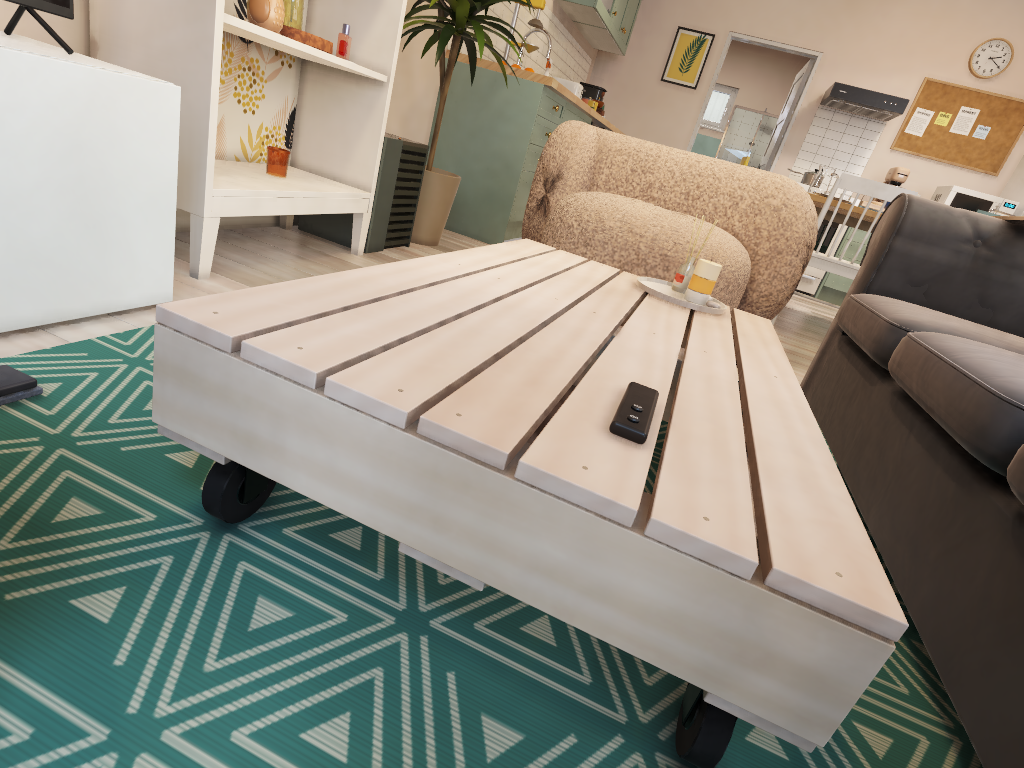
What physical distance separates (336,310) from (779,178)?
2.069 meters

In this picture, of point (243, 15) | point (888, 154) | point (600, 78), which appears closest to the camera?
point (243, 15)

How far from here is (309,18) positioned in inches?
79.85

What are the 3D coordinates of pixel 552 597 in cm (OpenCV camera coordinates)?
(3.9, 20.5, 54.4)

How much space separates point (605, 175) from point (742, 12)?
13.177 feet

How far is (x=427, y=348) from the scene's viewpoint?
70.4cm

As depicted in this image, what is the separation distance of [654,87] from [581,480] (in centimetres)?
612.2

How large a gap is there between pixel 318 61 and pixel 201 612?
6.268 ft

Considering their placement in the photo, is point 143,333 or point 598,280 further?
point 598,280

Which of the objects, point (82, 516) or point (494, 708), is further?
point (82, 516)

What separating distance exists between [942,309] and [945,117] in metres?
4.703

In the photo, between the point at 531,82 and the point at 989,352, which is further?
the point at 531,82

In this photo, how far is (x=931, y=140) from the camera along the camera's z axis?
5.060 meters

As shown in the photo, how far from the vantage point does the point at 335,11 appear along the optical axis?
1991mm

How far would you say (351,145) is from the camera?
83.37 inches

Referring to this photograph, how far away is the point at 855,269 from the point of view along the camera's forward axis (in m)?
3.121

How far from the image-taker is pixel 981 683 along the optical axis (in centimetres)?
68.7

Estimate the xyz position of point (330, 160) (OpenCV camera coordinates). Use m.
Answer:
(-0.693, -0.853, 2.163)

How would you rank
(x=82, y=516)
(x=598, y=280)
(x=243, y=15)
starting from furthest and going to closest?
(x=243, y=15) → (x=598, y=280) → (x=82, y=516)

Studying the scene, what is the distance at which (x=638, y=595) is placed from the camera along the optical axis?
0.512 metres

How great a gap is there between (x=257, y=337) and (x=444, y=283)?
45.6 cm

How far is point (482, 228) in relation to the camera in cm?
326.8

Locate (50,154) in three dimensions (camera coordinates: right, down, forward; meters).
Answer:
(-0.800, -0.398, 0.982)
